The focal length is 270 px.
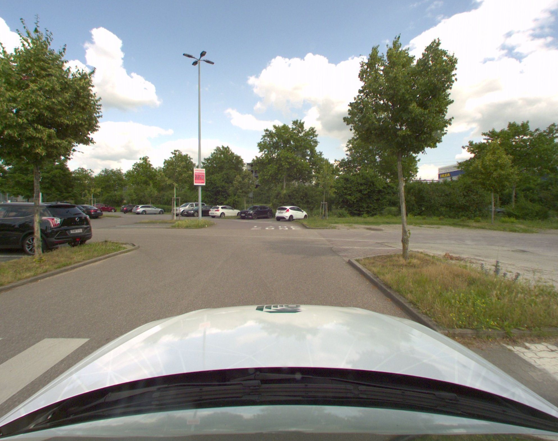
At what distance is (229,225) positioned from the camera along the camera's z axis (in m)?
20.0

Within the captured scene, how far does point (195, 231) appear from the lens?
1493 centimetres

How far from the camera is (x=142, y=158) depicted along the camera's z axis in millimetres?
70182

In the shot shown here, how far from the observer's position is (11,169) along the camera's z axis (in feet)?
79.7

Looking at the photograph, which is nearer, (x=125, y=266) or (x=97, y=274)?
(x=97, y=274)

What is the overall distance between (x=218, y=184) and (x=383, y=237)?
109 ft

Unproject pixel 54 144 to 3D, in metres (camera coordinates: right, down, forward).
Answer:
(-4.87, -1.63, 5.71)

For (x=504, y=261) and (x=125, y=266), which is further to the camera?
(x=504, y=261)

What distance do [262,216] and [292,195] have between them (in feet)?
27.5

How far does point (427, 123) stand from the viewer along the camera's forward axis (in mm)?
5629

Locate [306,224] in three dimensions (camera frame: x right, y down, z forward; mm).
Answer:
(1905, 226, 19051)

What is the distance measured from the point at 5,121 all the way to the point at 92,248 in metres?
4.41

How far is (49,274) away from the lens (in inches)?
222

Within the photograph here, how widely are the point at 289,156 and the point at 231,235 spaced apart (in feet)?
100.0

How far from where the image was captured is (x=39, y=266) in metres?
6.14

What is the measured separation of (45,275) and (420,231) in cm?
1646

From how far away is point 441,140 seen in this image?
6425 millimetres

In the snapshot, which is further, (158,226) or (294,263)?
(158,226)

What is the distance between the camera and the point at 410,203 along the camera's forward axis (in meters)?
28.0

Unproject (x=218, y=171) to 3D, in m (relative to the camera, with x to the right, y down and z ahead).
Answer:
(-11.66, -9.38, 51.72)

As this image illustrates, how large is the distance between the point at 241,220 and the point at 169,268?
19.8m

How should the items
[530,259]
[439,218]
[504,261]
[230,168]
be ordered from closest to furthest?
[504,261] < [530,259] < [439,218] < [230,168]

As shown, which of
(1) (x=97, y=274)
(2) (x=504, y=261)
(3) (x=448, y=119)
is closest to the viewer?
(3) (x=448, y=119)
